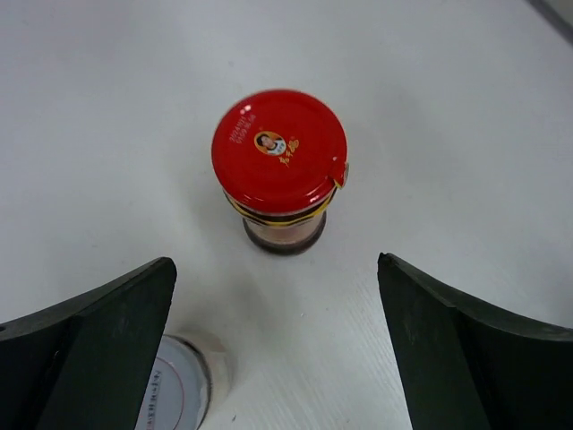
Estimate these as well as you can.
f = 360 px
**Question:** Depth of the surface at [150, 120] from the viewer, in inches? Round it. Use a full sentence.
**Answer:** The estimated depth of the surface at [150, 120] from the camera is 13 inches.

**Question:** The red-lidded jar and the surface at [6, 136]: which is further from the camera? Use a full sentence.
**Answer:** Comparing the red-lidded jar with the surface at [6, 136], the object at greater depth is the surface at [6, 136].

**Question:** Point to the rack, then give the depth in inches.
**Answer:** This photo doesn't show any rack.

